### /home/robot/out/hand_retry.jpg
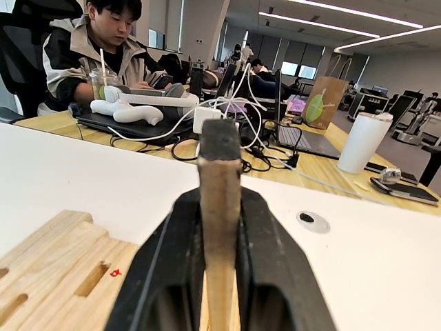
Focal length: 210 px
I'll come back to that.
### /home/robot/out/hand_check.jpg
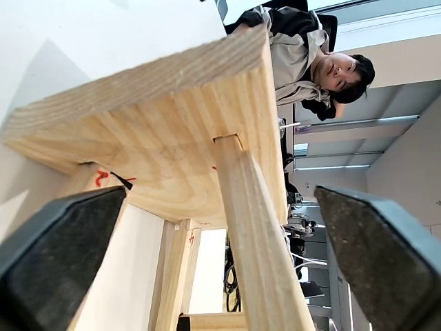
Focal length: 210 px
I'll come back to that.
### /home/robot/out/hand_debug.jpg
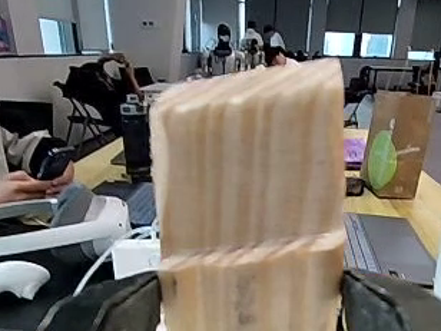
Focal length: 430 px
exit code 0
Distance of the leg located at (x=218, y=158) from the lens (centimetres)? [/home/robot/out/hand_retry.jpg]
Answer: 6.3 centimeters.
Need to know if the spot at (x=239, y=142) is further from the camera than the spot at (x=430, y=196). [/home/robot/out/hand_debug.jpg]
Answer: No
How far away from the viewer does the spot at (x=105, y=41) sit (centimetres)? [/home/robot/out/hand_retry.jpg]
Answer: It's roughly 97.1 centimeters from the lens.
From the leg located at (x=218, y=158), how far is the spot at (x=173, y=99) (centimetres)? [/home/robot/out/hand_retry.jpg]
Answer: About 66.1 centimeters, straight-line.
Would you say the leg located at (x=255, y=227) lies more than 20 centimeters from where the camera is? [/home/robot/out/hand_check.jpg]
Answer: No
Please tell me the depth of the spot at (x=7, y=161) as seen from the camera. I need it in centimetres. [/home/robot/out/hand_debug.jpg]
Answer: Roughly 124.3 centimeters from the viewpoint.
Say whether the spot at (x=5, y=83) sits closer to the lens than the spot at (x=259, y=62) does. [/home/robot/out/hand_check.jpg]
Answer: No
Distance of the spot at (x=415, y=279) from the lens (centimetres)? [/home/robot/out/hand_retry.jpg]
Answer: 29.8 centimeters or so.
